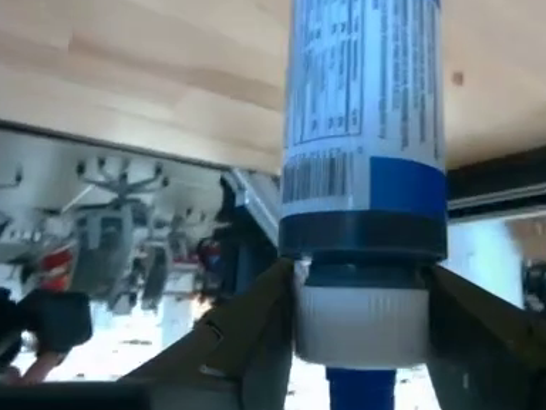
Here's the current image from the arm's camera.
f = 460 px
straight-line distance the blue-labelled tube at <364, 81> to the spot at <263, 282>: 0.04 meters
less depth (the blue-labelled tube at <364, 81> vs the spot at <258, 141>): the blue-labelled tube at <364, 81>
camera-to-spot at <282, 359> distance: 0.08 meters
spatial distance the spot at <415, 232> to the spot at <273, 37>: 0.08 meters
lens-to-spot at <273, 37> distance: 0.14 meters
nearest to cam (the spot at <423, 135>|the spot at <94, 36>): the spot at <423, 135>
